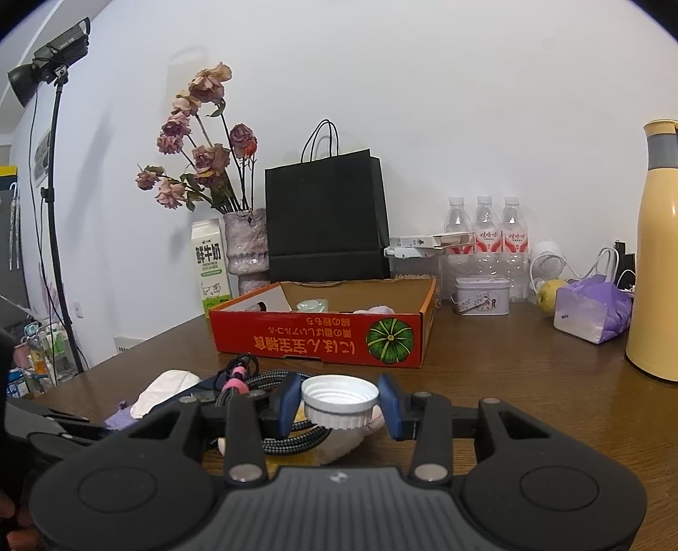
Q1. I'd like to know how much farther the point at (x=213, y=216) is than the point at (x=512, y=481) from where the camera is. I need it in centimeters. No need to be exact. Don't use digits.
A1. Seventy-nine centimetres

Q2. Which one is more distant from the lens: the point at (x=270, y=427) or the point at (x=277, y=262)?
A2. The point at (x=277, y=262)

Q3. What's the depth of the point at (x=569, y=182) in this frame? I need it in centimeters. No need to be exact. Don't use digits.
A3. Fifty-three centimetres

